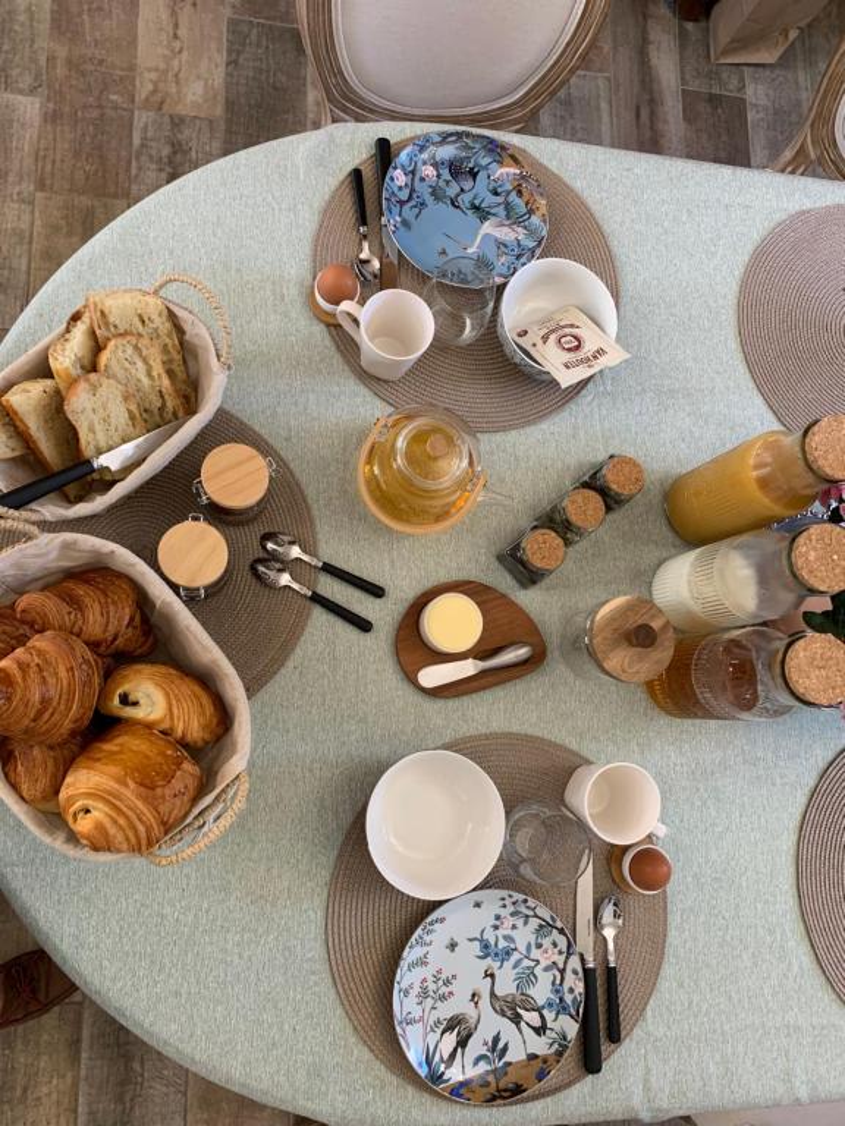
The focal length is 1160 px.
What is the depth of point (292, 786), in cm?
122.3
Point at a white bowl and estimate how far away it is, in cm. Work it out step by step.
Position in the image: (434, 824)
Edges: (430, 898), (439, 751)
Size in the image = √((439 − 430)² + (898 − 751)²) = 147 px
Physical size ≈ 15.5 cm
Depth = focal length × physical size ÷ size in the image = 1160 × 15.5 ÷ 147 = 122.3 cm
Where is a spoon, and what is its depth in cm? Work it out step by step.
Position in the image: (609, 936)
Edges: (609, 896), (613, 1043)
Size in the image = √((613 − 609)² + (1043 − 896)²) = 147 px
Physical size ≈ 15.8 cm
Depth = focal length × physical size ÷ size in the image = 1160 × 15.8 ÷ 147 = 124.7 cm
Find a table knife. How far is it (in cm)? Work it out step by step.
Position in the image: (589, 971)
Edges: (590, 856), (593, 1073)
Size in the image = √((593 − 590)² + (1073 − 856)²) = 217 px
Physical size ≈ 22.9 cm
Depth = focal length × physical size ÷ size in the image = 1160 × 22.9 ÷ 217 = 122.4 cm
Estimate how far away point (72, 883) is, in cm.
116.3
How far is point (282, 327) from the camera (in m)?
1.327
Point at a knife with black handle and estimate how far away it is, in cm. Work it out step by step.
Position in the image: (386, 235)
Edges: (380, 137), (389, 288)
Size in the image = √((389 − 380)² + (288 − 137)²) = 151 px
Physical size ≈ 17.7 cm
Depth = focal length × physical size ÷ size in the image = 1160 × 17.7 ÷ 151 = 136.0 cm
